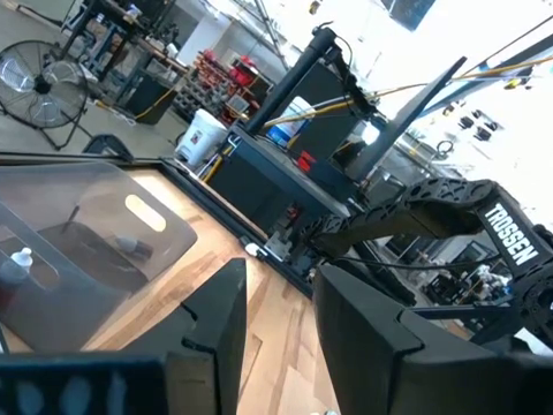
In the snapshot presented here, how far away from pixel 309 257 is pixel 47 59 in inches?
72.86

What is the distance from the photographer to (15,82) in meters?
1.730

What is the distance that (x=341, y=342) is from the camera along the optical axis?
0.084m

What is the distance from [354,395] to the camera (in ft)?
0.252

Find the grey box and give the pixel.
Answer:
(67, 248)

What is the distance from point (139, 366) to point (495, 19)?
4.160m

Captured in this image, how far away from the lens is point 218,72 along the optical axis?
3.531 metres

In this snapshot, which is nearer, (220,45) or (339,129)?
(339,129)

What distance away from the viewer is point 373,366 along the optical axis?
69mm

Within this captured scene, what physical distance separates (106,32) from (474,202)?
310.8cm

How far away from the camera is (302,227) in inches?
31.78

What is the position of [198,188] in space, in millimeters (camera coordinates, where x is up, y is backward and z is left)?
(41, -800, 169)

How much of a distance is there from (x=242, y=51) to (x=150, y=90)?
1.052 meters

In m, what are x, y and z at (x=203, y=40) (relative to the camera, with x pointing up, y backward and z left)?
(1.697, -3.762, 0.750)

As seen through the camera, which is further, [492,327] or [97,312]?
[492,327]

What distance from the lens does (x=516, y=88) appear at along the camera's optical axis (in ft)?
11.552

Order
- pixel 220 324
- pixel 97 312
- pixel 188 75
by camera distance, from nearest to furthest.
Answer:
pixel 220 324 → pixel 97 312 → pixel 188 75

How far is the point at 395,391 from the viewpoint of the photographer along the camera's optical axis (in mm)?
62
